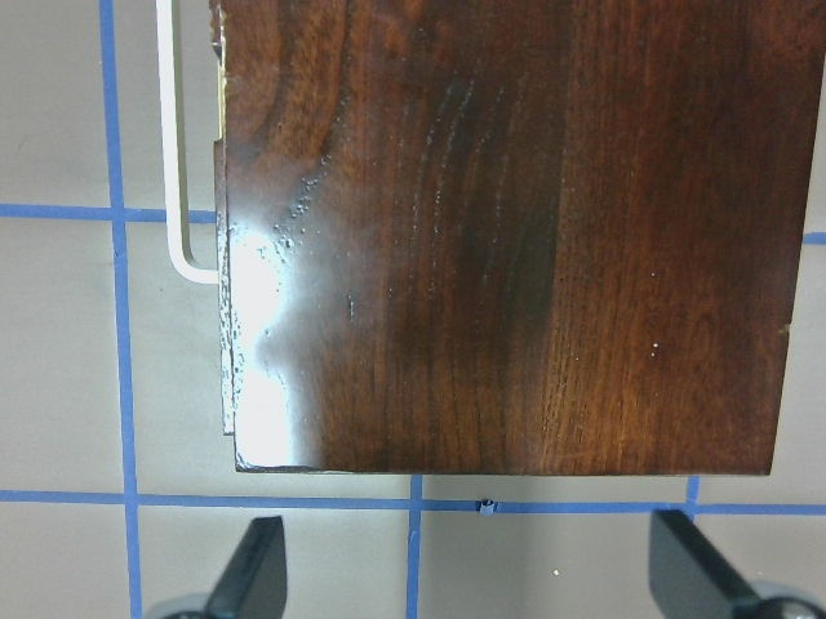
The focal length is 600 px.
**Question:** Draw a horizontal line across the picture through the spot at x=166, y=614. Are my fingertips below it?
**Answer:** No.

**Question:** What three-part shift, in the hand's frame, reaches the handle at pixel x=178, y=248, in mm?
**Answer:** The fingertips will meet the handle at pixel x=178, y=248 after a gripper-frame move of 136mm left, 73mm up and 156mm forward.

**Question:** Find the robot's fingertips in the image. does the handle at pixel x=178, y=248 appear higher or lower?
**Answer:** In the image, the handle at pixel x=178, y=248 appears higher than the robot's fingertips.

